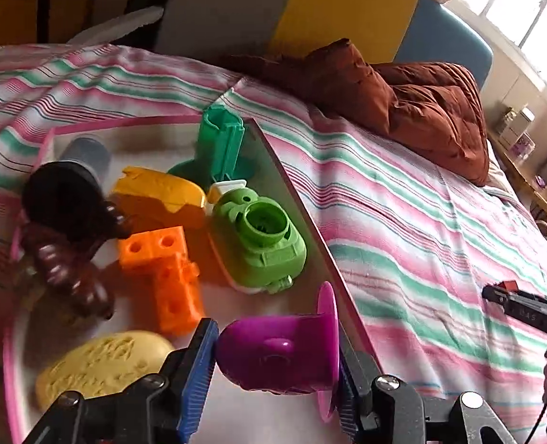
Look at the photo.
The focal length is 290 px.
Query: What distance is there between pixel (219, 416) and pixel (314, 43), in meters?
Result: 0.940 meters
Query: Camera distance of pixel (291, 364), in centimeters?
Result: 8.3 centimeters
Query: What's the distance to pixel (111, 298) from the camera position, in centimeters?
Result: 12.3 centimeters
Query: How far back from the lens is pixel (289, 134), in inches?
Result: 12.7 inches
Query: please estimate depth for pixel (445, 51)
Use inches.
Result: 28.8 inches
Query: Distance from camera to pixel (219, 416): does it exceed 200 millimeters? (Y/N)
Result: N
